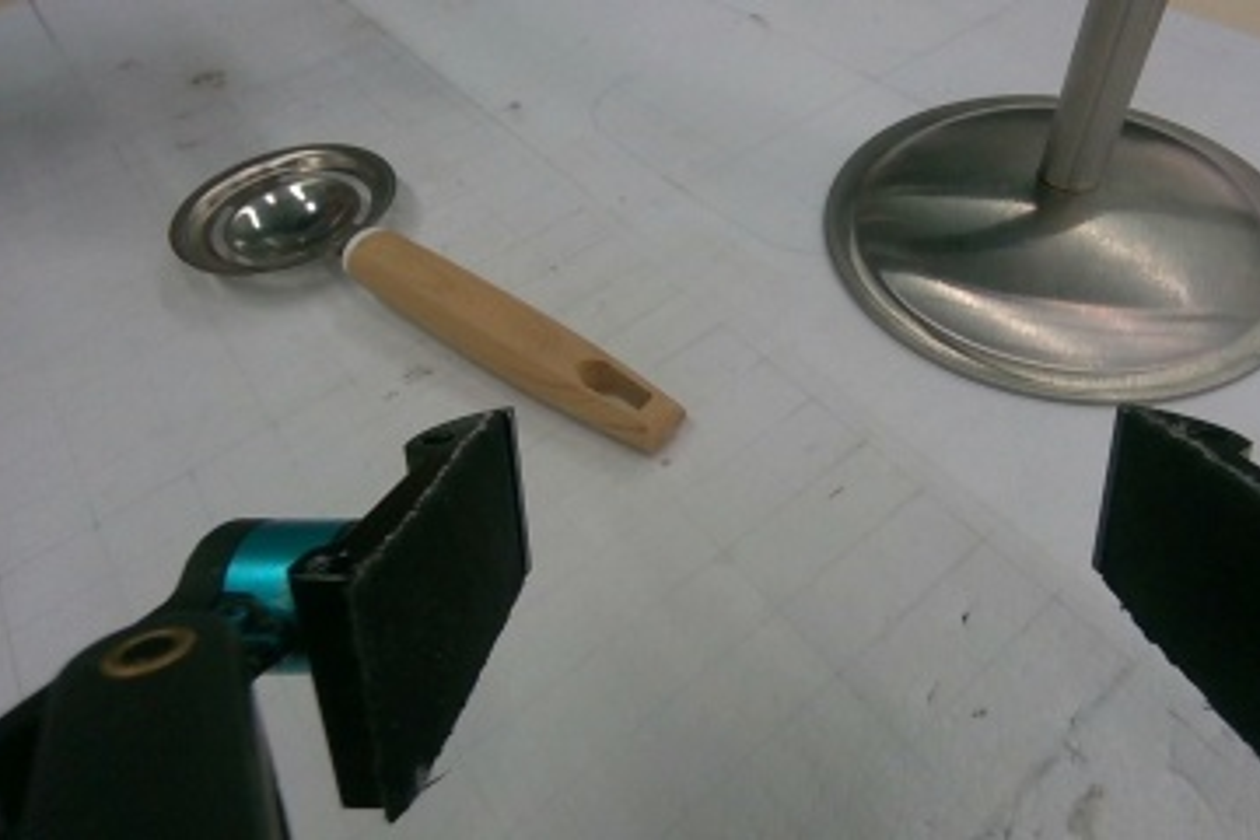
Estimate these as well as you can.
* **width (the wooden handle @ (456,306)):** 2.1 cm
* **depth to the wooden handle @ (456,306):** 21.3 cm
